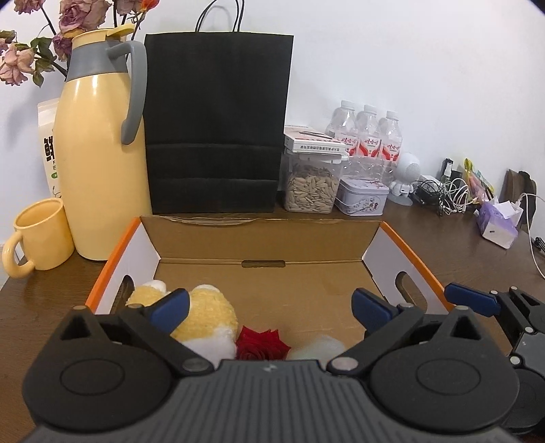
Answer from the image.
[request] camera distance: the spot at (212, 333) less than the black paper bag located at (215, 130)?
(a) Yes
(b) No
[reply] a
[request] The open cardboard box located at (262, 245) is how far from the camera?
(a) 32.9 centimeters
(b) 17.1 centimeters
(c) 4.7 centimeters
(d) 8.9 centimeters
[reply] a
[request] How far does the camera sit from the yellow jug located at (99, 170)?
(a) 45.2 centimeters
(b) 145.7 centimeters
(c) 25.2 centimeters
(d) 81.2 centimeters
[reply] c
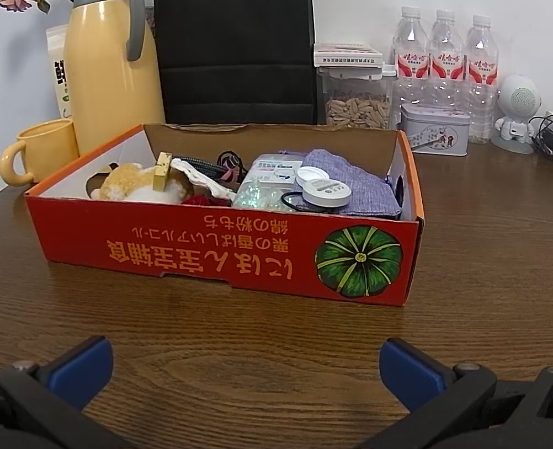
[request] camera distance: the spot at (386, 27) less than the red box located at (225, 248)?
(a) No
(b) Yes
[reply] a
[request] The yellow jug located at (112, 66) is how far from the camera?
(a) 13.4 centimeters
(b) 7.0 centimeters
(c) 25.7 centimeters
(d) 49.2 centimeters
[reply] d
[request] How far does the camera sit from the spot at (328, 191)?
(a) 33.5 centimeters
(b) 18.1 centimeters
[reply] a
